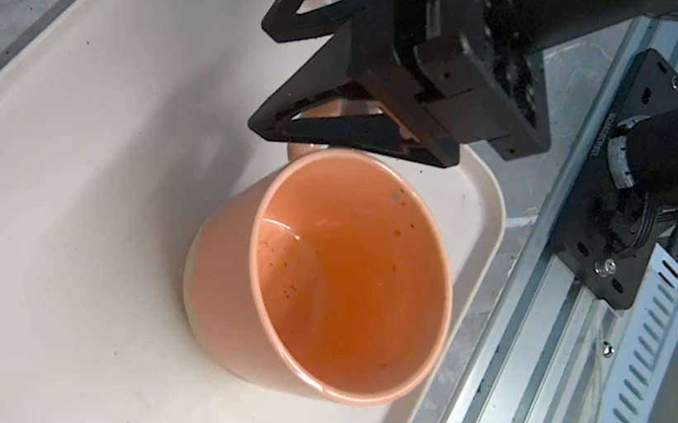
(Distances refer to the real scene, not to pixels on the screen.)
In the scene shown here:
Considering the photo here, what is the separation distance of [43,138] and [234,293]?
124mm

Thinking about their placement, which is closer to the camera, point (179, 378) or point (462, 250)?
point (179, 378)

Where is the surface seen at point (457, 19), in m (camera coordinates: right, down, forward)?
(0.029, -0.049, 0.164)

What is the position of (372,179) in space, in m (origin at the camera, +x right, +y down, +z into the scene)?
(0.011, -0.013, 0.256)

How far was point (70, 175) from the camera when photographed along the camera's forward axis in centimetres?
25.0

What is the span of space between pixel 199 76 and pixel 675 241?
0.377 meters

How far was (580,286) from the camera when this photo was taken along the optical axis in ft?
1.428

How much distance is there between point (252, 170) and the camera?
0.307 m

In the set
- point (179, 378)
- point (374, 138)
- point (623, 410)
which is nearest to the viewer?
point (374, 138)

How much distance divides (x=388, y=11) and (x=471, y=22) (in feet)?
0.078

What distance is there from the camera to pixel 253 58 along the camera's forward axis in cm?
32.0

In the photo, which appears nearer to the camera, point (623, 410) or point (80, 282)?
point (80, 282)

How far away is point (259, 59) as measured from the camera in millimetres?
322

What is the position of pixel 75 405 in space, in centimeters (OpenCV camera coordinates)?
(-12.0, 8.4, 23.4)

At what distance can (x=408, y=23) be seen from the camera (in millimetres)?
179

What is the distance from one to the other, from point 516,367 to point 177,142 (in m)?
0.250

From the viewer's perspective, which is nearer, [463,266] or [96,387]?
[96,387]

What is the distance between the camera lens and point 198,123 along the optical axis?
294 mm

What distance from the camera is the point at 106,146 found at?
0.861 feet

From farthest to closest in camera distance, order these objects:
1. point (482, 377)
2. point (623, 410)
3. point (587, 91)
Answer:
point (587, 91) > point (623, 410) > point (482, 377)

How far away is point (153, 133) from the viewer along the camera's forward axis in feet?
0.912

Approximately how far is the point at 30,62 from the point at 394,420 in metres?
0.260

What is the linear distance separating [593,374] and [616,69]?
0.730 feet
